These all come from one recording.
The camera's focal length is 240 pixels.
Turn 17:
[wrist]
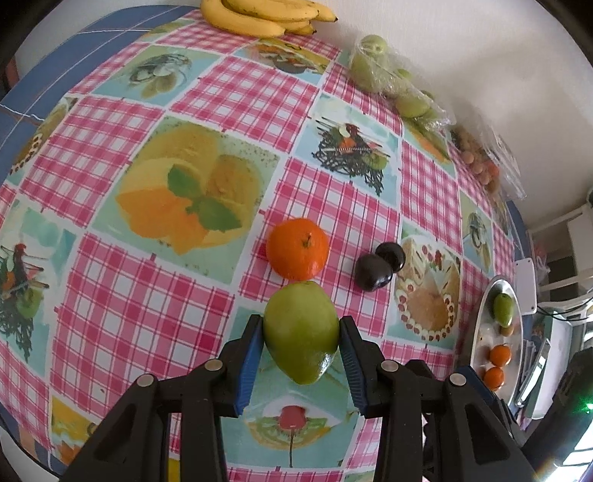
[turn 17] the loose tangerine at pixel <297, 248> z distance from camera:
13.4 centimetres
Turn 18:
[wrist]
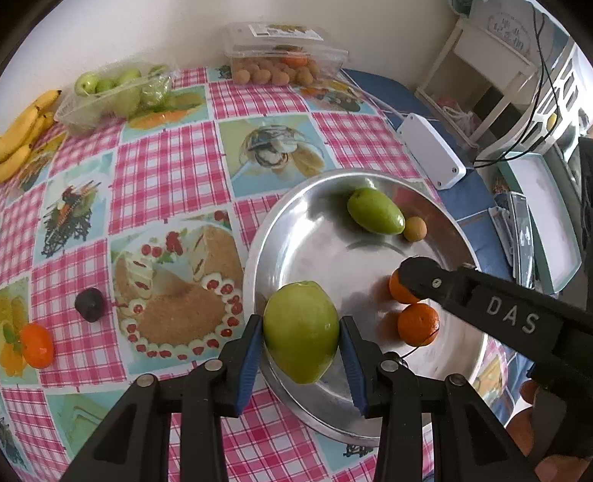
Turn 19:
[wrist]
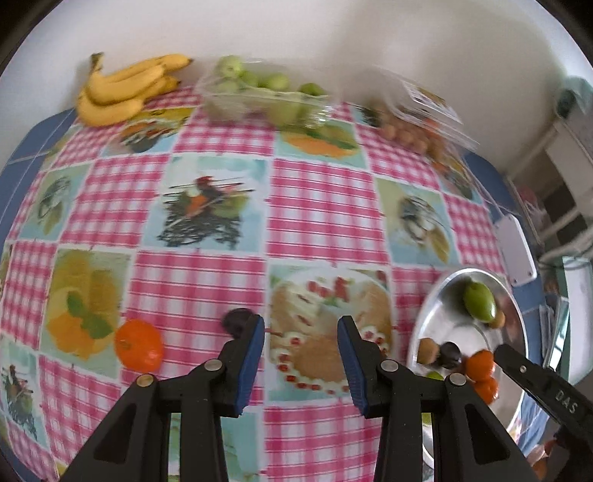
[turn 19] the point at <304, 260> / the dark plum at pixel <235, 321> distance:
8.3 centimetres
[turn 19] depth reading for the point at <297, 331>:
17.6 centimetres
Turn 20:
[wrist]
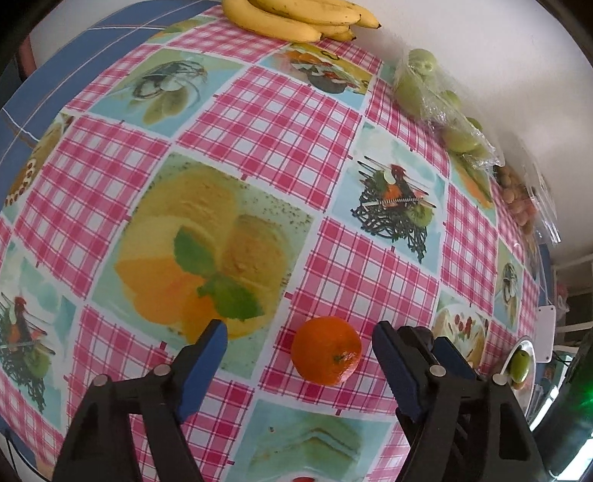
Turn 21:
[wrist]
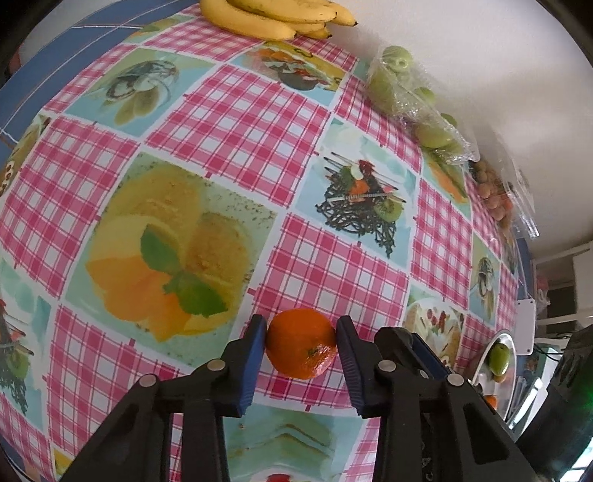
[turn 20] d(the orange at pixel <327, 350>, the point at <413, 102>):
26.5 centimetres
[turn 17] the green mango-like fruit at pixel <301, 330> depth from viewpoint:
9.8 centimetres
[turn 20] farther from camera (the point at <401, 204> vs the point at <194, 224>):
The point at <401, 204>
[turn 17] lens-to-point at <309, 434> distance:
12.5 centimetres
